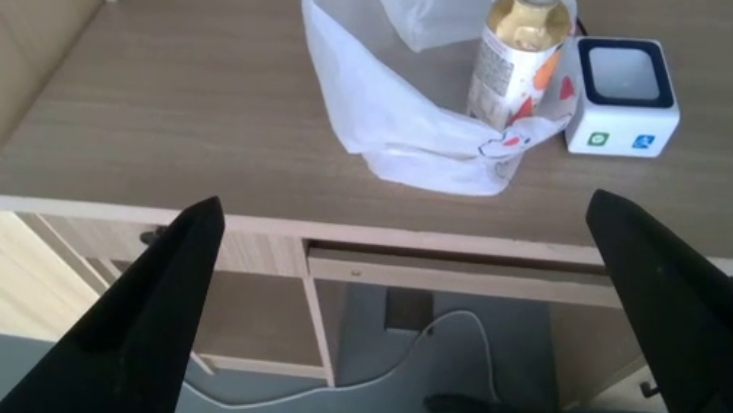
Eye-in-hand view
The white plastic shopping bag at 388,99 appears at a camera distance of 15.4 inches.
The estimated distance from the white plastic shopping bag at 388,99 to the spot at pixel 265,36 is 11.4 inches.
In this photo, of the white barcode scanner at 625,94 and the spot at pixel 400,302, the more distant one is the spot at pixel 400,302.
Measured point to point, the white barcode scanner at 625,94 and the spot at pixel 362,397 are 31.0 inches apart.
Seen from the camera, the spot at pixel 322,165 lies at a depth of 19.1 inches.
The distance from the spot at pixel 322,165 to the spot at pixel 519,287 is 10.0 inches.
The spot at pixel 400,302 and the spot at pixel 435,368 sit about 6.9 inches from each other.
